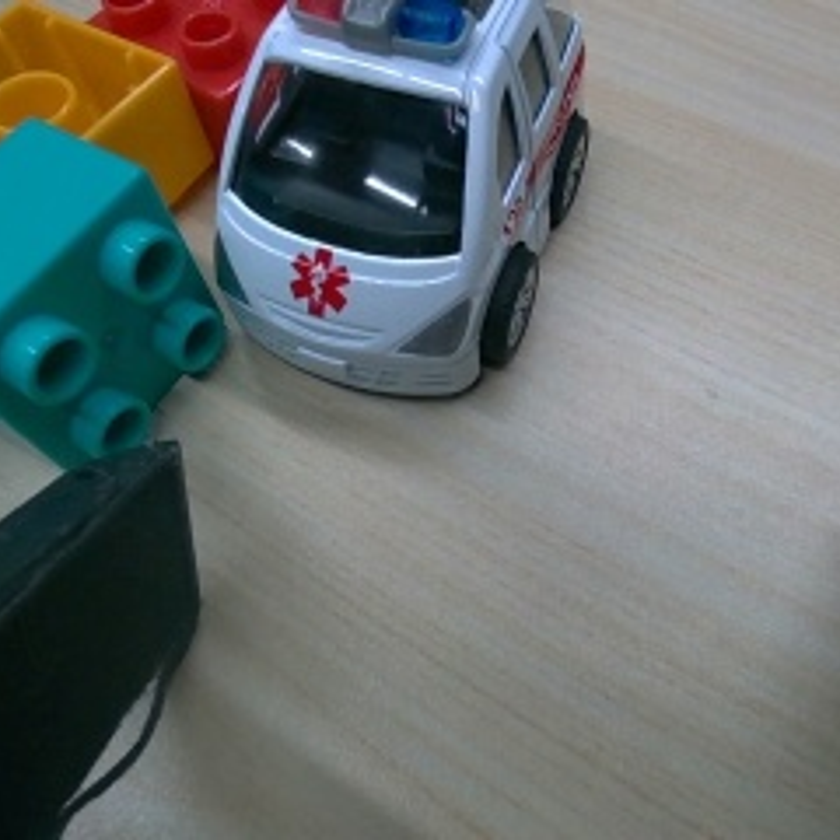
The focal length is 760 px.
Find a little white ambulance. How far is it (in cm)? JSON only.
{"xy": [404, 155], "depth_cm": 9.3}
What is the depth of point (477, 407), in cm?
11.1
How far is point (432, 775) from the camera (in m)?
0.088
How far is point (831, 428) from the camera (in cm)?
10.8
